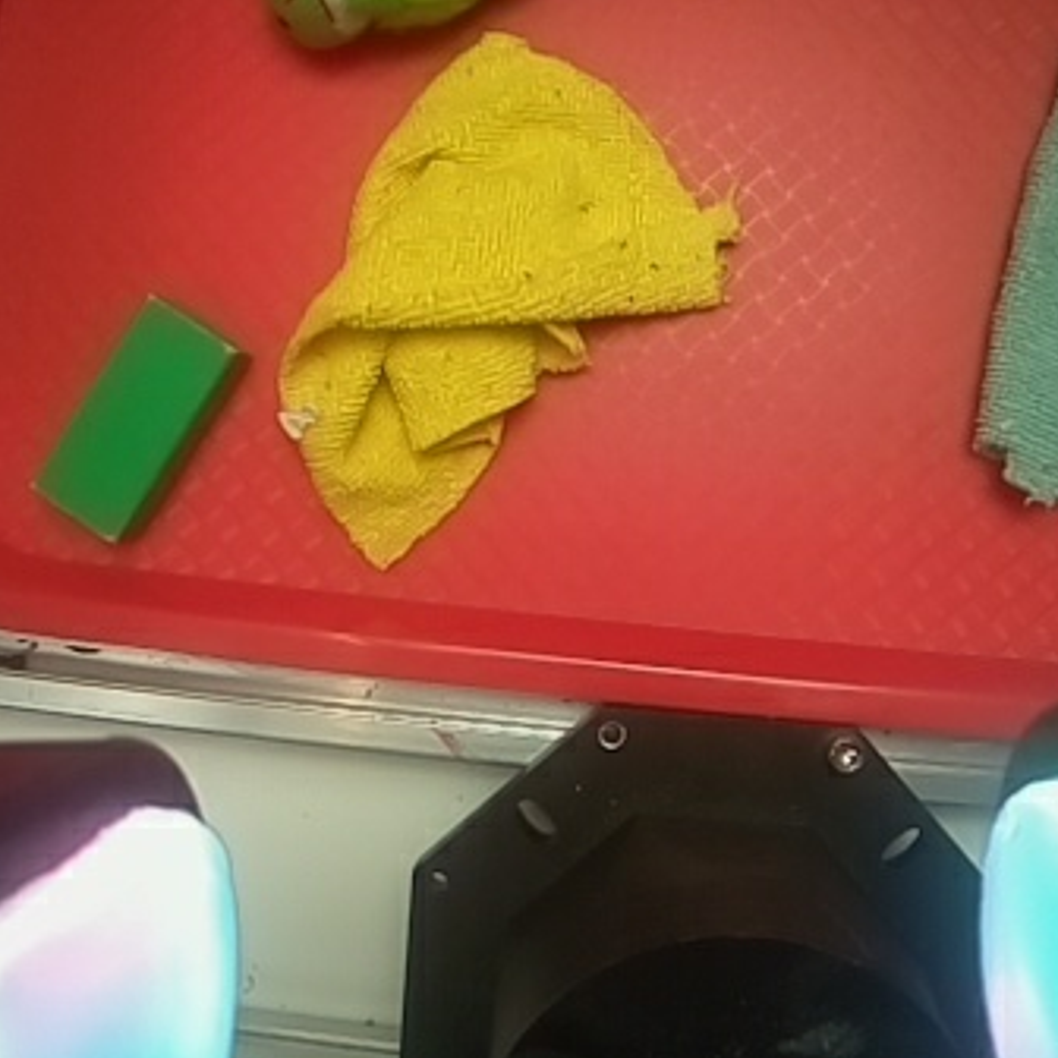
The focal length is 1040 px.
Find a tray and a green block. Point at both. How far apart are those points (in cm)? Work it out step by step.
Tray: at (656, 593), depth ≈ 28.6 cm
Green block: at (143, 420), depth ≈ 27.9 cm
Offset across the image ≈ 14.7 cm
Depth offset = 28.6 - 27.9 = 0.7 cm
Total distance = √(offset across the image² + depth offset²) = √(14.7² + 0.7²) = 14.7 cm
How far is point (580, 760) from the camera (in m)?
0.27
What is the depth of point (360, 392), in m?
0.27
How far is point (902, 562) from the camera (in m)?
0.28
